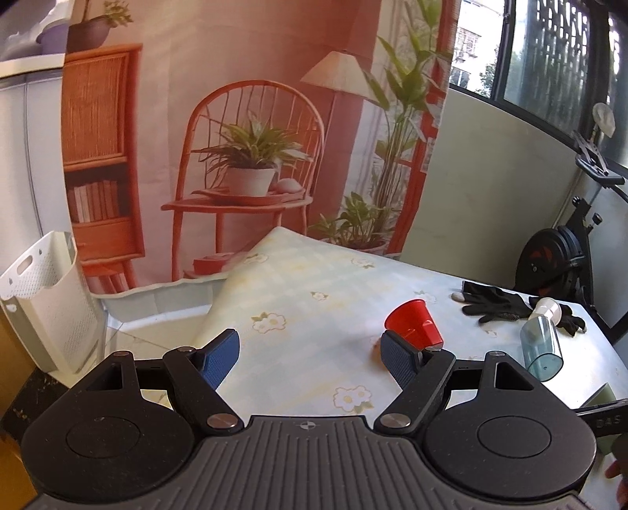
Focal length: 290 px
Estimate the distance from the camera to the spot at column 218, row 91. [m] Format: JSON
=> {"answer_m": 0.617}
How far away does the spot at column 81, row 225 sit from the point where this was shot? [m] Format: JSON
=> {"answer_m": 0.609}
What depth does the camera see the spot at column 256, row 137 at? [m] Format: JSON
=> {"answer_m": 0.737}
